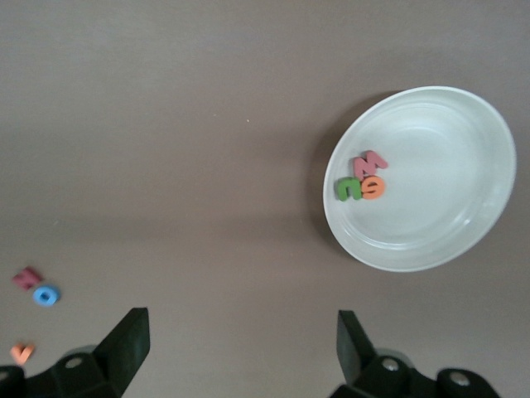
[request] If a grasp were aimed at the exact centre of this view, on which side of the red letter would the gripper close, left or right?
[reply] right
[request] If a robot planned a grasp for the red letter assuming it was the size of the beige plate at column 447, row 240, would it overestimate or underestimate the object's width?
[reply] overestimate
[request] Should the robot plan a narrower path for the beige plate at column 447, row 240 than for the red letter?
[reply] no
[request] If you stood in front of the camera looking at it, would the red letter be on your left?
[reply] no
